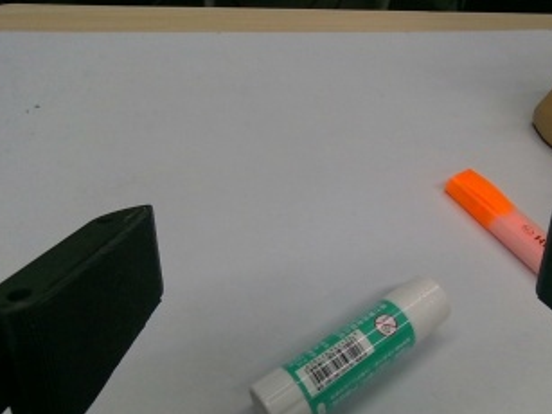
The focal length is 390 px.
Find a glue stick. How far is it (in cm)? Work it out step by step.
Position in the image: (306, 386)
Edges: (336, 332), (367, 378)
Span in pixels = √((367 - 336)² + (378 - 332)²) = 55 px
Actual span ≈ 2.2 cm
Distance = focal length × actual span / span in pixels = 390 × 2.2 / 55 = 15.6 cm
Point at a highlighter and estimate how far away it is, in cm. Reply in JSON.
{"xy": [473, 191], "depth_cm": 25.5}
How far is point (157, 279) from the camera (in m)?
0.087
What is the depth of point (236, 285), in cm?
19.9
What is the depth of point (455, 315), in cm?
20.8
